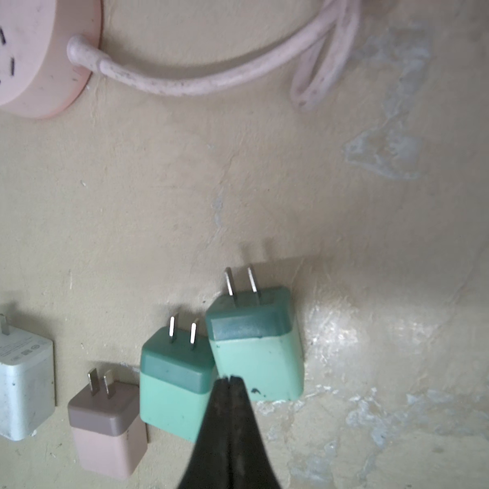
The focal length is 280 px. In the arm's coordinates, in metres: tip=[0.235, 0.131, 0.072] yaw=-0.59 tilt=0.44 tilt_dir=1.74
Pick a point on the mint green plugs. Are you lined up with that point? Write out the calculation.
Mint green plugs: at (258, 355)
Spot straight below the gripper: (250, 353)
Offset right in the picture ≈ 0.003 m
Offset up in the picture ≈ -0.001 m
Picture right, in the arm's axes = (cos(yaw), sin(yaw)) = (cos(-0.59), sin(-0.59)) = (0.831, -0.556)
Picture up, in the arm's axes = (-sin(yaw), cos(yaw)) = (0.556, 0.831)
Move = offset right × picture right + offset up × picture up = 0.003 × (0.831, -0.556) + (-0.001) × (0.556, 0.831) = (0.002, -0.002) m
Target = tip + move = (0.235, 0.131) + (0.002, -0.002) = (0.237, 0.129) m
Length of the move = √(0.002² + (-0.002)²) = 0.003 m
Lined up (within 0.02 m)? 0.003 < 0.02, so yes
